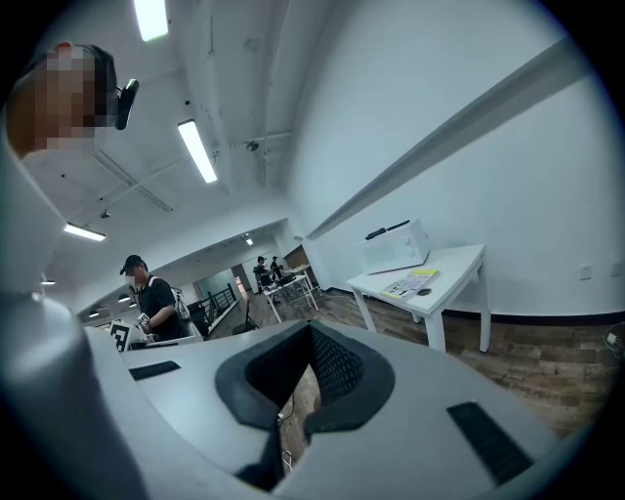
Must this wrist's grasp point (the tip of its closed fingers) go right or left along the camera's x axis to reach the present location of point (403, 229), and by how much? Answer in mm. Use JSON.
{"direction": "right", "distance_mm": 545}

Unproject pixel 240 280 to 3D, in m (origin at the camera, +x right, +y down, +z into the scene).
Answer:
(-2.502, 1.170, 4.897)

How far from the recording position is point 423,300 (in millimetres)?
467

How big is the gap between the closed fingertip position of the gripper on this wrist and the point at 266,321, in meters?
3.618

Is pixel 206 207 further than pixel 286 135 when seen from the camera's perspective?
Yes

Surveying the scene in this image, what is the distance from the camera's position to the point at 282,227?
4.966 meters

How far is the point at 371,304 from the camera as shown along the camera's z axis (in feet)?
6.762

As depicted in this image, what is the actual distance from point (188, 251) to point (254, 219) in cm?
163.7

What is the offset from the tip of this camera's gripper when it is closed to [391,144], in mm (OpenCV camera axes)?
(600, -826, 784)

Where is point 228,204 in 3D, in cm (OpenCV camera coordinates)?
(-193.7, -100.6, 311.1)

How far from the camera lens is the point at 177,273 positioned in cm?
385.4

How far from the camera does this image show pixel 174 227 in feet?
8.542

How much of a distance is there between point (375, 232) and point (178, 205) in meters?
4.008

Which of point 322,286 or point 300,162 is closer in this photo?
point 300,162

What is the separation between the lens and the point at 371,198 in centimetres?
148.8

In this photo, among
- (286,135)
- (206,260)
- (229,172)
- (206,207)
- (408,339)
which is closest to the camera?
(408,339)

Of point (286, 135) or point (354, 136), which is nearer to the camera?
point (354, 136)

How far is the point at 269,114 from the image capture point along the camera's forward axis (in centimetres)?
156.3

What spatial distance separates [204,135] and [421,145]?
103.49 inches

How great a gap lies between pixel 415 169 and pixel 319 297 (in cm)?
305.4

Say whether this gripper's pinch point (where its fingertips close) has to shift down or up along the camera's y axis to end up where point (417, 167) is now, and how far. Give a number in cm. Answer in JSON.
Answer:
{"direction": "up", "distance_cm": 67.2}

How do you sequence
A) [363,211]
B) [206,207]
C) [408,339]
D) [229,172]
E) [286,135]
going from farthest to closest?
[206,207] → [229,172] → [286,135] → [363,211] → [408,339]

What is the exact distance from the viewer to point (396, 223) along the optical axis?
1.310 metres

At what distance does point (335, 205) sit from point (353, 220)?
305 millimetres

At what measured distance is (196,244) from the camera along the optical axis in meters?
2.751

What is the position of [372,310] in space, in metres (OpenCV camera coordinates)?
(0.851, 0.867, 1.887)

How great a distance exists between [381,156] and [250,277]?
4.850m
